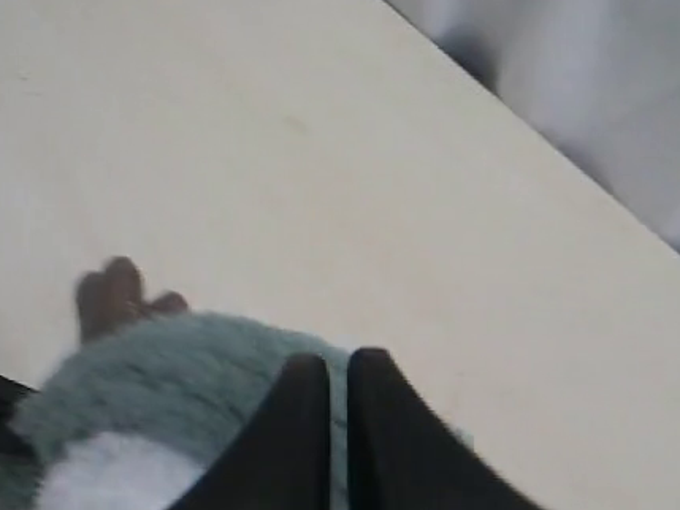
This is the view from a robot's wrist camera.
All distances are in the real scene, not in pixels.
point x=669, y=152 → point x=343, y=334 length ... 20 cm
depth to point x=669, y=152 ... 42 cm
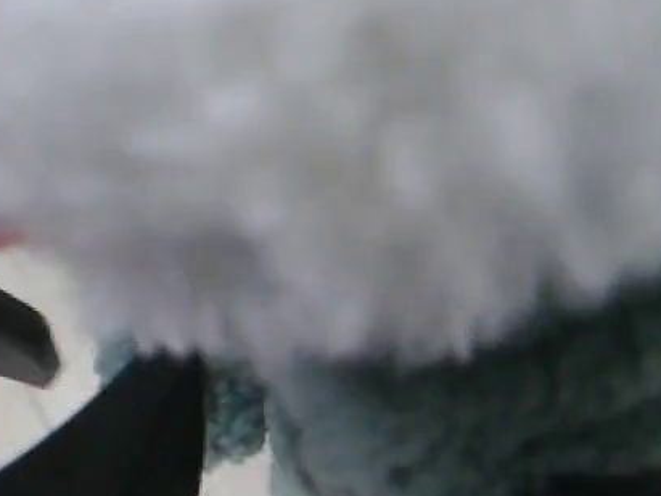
point x=497, y=413 → point x=5, y=453 length ... 26 cm
depth to point x=73, y=482 ... 7 cm
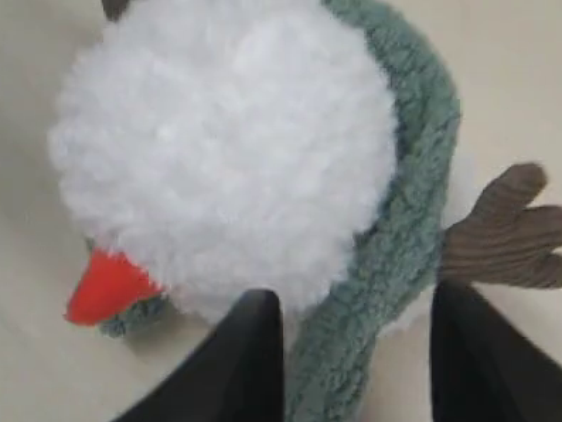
point x=174, y=315 → point x=398, y=48 length ... 20 cm
depth to point x=398, y=48 ... 21 cm
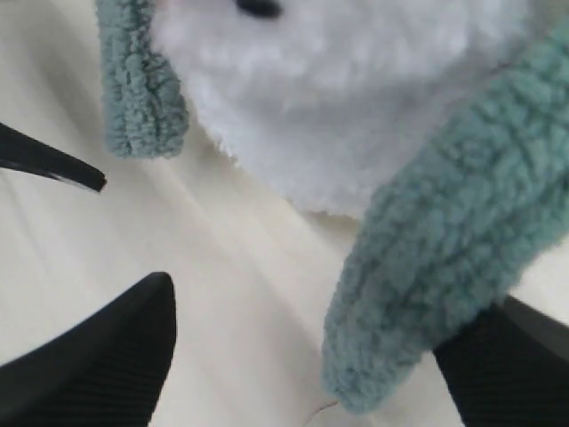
point x=82, y=300 → point x=40, y=240 length ... 5 cm
depth to point x=286, y=268 ... 21 cm
